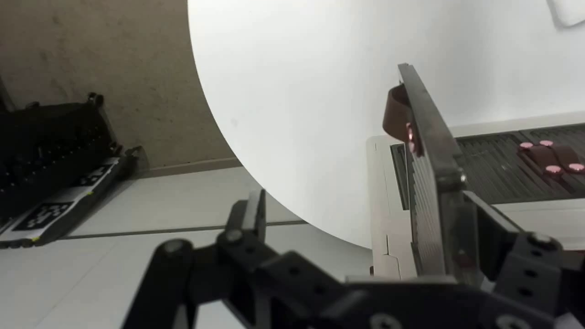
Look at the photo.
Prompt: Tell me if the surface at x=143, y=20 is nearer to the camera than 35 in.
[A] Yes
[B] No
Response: B

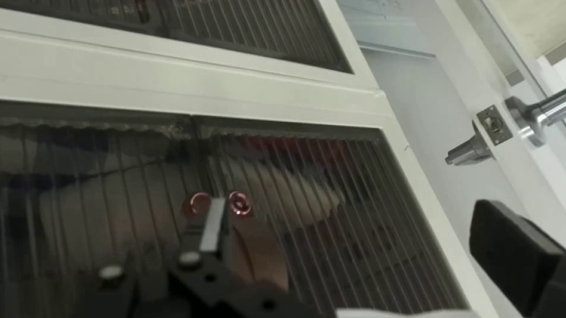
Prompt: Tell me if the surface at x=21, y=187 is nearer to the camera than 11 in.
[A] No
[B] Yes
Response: B

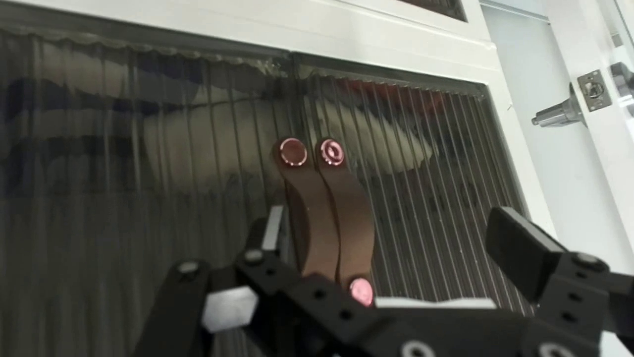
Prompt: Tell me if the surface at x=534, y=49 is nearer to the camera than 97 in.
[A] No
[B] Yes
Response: B

